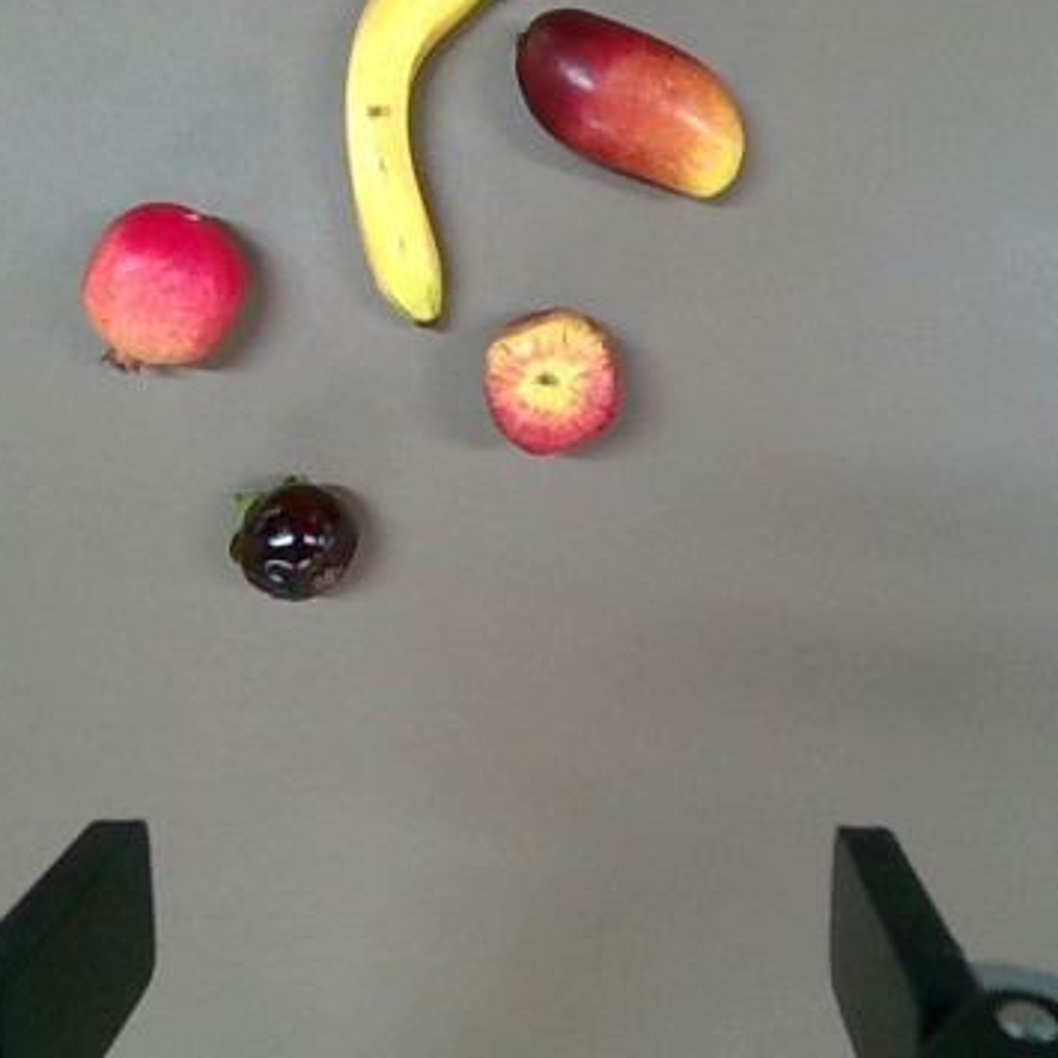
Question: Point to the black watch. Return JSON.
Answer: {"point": null}

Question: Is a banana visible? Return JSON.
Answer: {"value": true}

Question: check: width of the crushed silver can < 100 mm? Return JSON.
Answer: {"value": null}

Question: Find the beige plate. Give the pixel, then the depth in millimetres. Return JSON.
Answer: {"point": null, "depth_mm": null}

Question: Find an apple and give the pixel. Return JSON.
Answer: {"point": [555, 385]}

